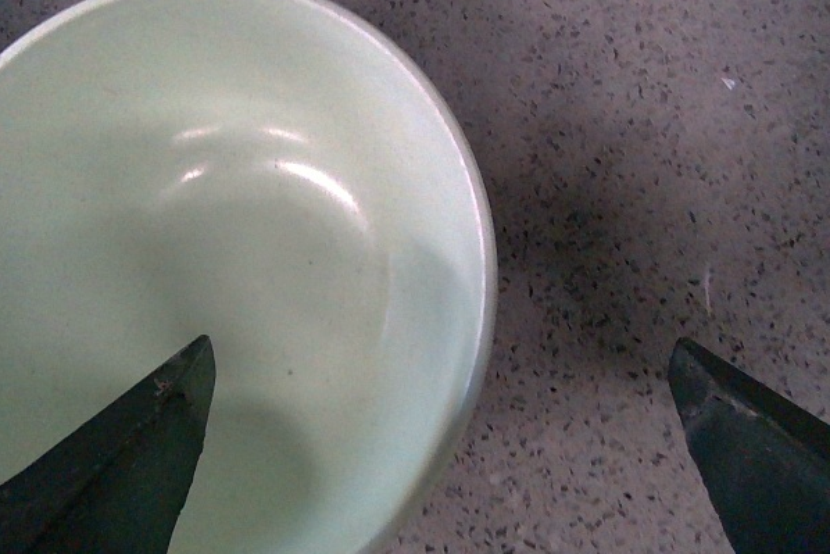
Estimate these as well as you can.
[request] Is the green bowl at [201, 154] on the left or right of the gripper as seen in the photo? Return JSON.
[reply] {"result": "left"}
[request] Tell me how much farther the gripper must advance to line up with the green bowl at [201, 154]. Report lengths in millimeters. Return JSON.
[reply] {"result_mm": 76}
